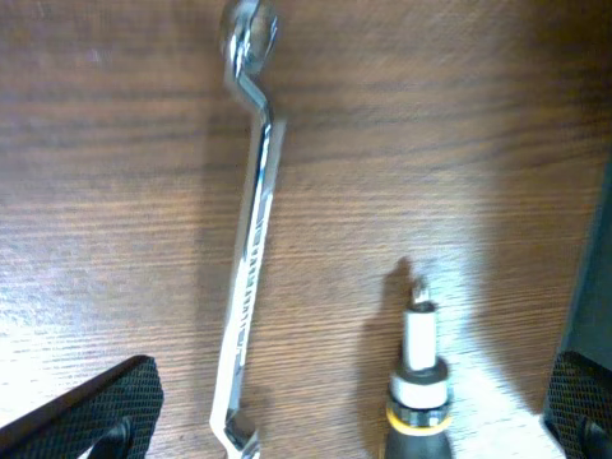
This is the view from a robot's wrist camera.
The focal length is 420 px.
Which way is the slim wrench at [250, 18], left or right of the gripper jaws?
left
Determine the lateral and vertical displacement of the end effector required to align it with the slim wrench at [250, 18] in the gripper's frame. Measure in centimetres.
left 3 and up 7
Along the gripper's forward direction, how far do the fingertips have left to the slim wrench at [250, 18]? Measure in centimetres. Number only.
5
